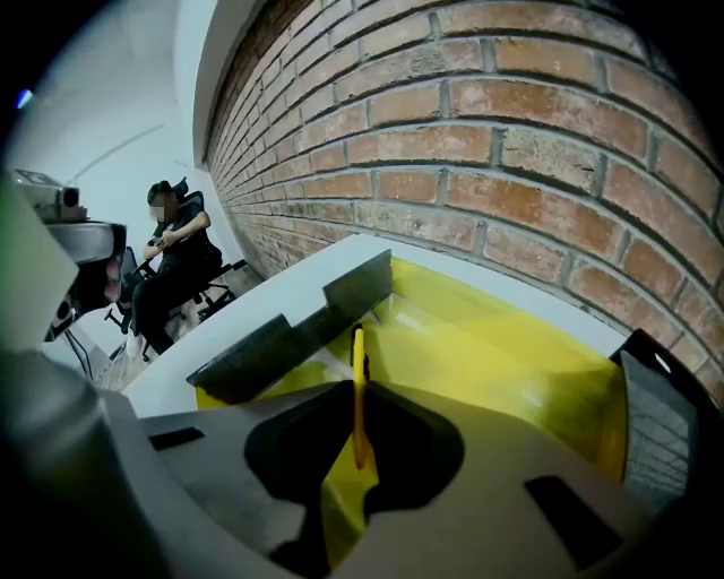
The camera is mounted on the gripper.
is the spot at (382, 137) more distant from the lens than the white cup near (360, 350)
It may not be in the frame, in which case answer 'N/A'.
N/A
What's the camera depth reading for the spot at (313, 224)?
roughly 457 mm
Where in the image can you see the thin yellow pencil? It may not be in the frame, in which case answer 'N/A'.
(359, 386)
Range to the spot at (513, 360)?
roughly 103 mm
